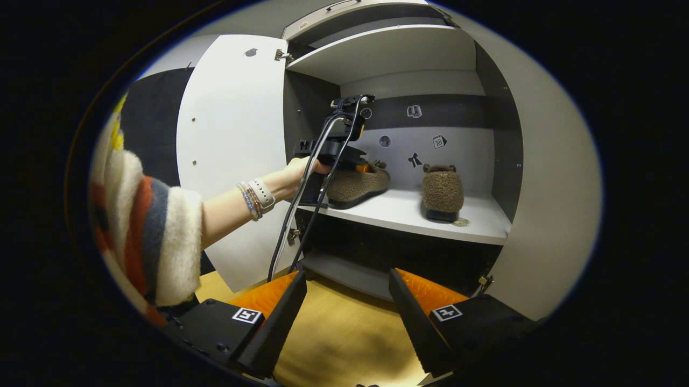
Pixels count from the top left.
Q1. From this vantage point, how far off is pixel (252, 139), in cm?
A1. 32 centimeters

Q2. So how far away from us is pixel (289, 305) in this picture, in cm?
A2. 9 centimeters

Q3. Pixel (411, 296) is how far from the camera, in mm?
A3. 91 millimeters

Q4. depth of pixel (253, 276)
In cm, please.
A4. 34 centimeters

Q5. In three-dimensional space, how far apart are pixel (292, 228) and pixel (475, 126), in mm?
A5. 601 millimeters

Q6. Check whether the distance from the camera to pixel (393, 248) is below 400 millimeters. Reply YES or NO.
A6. NO

